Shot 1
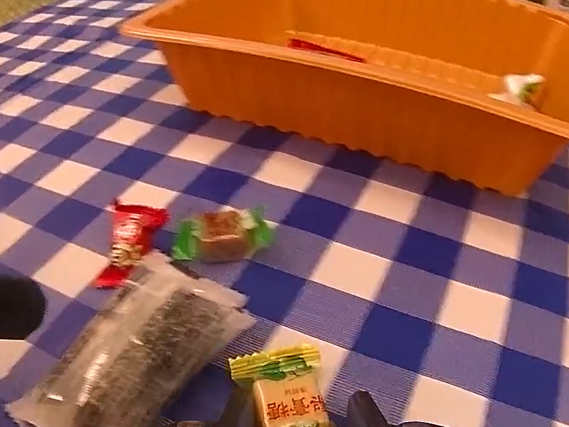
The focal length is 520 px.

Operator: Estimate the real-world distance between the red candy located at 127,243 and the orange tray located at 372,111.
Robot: 14.1 centimetres
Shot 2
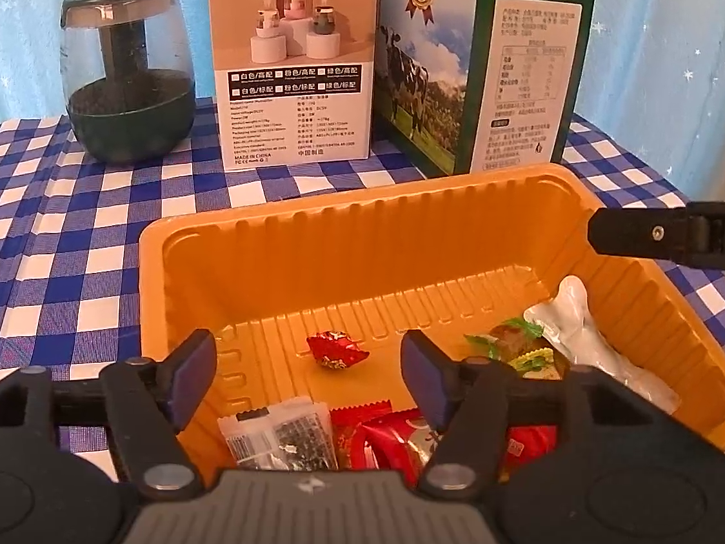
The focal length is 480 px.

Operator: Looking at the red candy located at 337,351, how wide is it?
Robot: 2.3 centimetres
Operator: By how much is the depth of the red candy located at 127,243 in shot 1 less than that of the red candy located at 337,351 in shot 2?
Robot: 4.3 centimetres
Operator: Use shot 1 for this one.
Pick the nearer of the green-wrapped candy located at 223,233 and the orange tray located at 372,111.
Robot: the green-wrapped candy
